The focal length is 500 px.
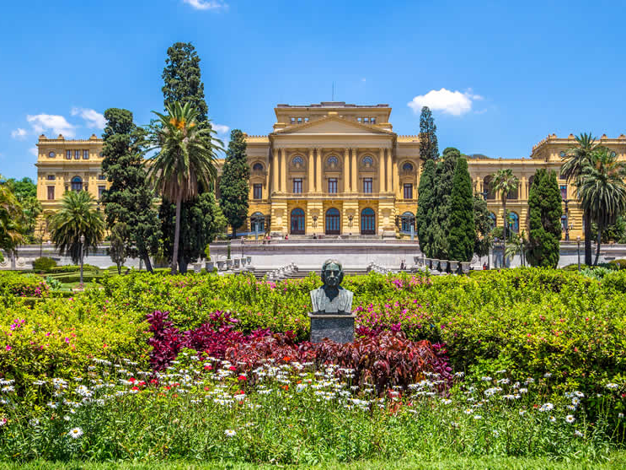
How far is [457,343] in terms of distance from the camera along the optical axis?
7.70 m

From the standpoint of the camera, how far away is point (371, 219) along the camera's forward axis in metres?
63.4

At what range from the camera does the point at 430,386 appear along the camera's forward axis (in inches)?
258

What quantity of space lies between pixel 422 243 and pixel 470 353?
36.2m

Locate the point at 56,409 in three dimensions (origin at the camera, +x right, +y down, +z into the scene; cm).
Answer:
(-283, 193, 573)

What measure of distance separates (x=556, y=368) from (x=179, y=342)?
5.84 meters

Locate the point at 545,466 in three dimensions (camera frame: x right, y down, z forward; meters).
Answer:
(2.28, 2.26, 4.84)

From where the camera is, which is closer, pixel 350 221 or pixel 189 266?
pixel 189 266

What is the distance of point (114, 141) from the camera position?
33170 millimetres

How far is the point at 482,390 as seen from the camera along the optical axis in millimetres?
6851

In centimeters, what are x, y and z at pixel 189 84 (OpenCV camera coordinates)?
(-1111, -1351, 4601)

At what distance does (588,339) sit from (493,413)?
1574 mm

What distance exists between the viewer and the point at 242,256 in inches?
1679

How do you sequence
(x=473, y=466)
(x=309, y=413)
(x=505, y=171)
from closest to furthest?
1. (x=473, y=466)
2. (x=309, y=413)
3. (x=505, y=171)

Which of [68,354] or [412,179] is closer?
[68,354]

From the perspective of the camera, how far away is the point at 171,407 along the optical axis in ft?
19.1

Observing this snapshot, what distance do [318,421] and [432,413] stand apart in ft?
4.66

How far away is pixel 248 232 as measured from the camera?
2542 inches

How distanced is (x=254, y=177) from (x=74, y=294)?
5739 centimetres

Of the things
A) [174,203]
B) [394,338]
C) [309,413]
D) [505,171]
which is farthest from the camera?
[505,171]

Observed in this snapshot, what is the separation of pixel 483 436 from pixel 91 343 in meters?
4.91

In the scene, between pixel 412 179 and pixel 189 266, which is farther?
pixel 412 179

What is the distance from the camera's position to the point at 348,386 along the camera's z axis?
7008 mm
